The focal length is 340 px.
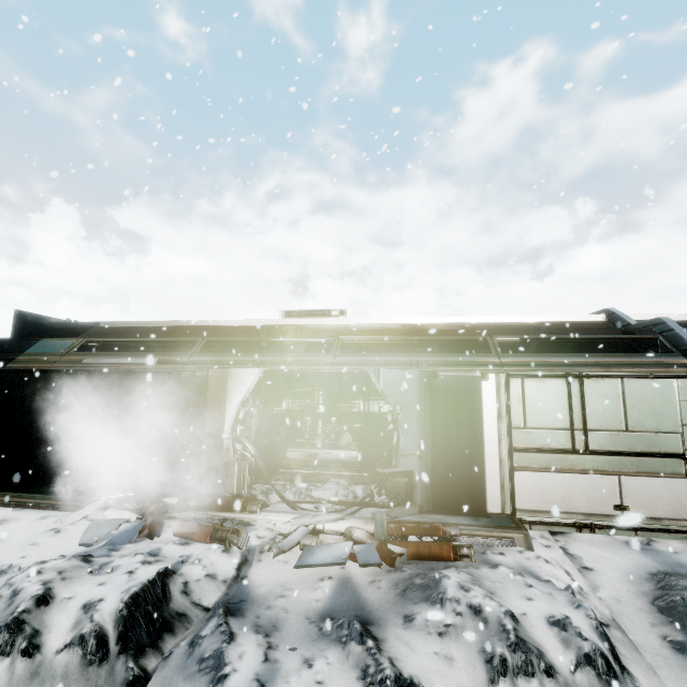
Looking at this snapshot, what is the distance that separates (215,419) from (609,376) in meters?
7.84

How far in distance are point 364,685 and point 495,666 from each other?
1221mm

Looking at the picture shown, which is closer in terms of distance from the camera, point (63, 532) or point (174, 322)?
point (63, 532)

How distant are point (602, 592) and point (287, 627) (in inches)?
173

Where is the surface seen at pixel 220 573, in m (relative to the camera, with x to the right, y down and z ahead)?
(-1.74, 3.27, 4.87)

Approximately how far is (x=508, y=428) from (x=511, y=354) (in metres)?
1.64

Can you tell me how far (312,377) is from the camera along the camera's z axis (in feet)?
48.6

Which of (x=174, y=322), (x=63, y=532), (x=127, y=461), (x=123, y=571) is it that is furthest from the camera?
(x=174, y=322)

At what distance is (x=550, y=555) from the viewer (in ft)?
18.3

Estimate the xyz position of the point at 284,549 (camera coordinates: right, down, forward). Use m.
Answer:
(-0.89, 3.13, 5.24)

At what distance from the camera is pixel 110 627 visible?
3.48 metres

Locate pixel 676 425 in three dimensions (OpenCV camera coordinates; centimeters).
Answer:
(606, 149, 624)

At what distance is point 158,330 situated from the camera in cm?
1098

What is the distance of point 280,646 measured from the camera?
11.5ft

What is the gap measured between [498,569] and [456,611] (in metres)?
1.31

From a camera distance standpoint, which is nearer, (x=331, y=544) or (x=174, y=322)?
(x=331, y=544)

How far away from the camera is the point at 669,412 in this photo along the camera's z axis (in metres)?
6.29

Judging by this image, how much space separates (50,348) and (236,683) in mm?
9888

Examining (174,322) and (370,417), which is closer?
(174,322)

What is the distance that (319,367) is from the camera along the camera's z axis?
7.69 metres

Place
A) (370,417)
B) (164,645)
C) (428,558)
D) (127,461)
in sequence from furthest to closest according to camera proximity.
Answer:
(370,417), (127,461), (428,558), (164,645)

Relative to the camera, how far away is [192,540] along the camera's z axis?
564cm

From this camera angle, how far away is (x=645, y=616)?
4344 mm
